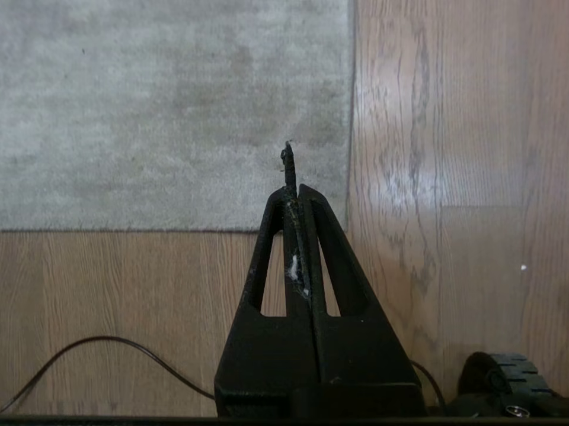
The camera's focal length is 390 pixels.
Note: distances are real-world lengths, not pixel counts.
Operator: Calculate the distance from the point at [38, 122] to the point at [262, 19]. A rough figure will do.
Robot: 38 cm
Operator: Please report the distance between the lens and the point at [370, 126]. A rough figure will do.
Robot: 61 cm
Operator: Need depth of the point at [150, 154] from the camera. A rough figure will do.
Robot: 59 cm
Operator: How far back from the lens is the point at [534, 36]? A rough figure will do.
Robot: 62 cm
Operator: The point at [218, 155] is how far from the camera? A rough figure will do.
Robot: 59 cm
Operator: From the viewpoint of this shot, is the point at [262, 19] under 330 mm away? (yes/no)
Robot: no
